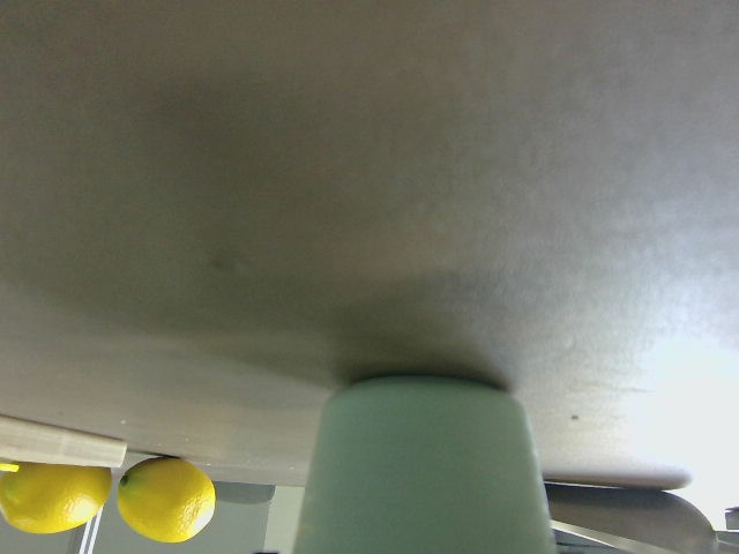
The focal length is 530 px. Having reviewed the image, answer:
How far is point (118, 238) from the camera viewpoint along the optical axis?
76 millimetres

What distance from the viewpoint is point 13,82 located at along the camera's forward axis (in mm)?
48

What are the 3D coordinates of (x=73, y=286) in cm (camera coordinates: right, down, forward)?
(-5.3, 0.2, 9.5)

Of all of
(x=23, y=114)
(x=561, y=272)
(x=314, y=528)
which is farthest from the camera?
(x=314, y=528)

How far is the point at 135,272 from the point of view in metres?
0.087

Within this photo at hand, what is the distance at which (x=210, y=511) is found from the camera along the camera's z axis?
0.457 m

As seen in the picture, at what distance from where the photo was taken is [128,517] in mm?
421

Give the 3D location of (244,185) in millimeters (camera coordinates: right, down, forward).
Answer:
(-14, -10, 61)

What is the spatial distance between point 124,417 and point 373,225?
22.9cm

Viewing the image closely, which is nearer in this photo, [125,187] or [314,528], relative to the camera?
[125,187]

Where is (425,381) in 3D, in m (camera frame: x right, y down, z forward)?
(0.013, 0.025, 0.125)

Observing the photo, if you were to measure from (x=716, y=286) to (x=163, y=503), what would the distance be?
443 millimetres

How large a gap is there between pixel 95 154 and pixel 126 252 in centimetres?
2.5

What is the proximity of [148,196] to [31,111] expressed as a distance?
1.6cm

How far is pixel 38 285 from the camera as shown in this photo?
95 millimetres

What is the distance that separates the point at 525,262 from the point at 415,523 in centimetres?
5.6

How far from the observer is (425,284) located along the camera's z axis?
0.270 feet

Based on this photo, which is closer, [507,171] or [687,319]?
[507,171]

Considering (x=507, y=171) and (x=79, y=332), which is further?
(x=79, y=332)

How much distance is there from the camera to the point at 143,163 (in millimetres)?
58

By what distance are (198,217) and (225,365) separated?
8.0cm

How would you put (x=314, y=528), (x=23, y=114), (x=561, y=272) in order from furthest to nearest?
(x=314, y=528)
(x=561, y=272)
(x=23, y=114)

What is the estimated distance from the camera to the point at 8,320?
11.8cm
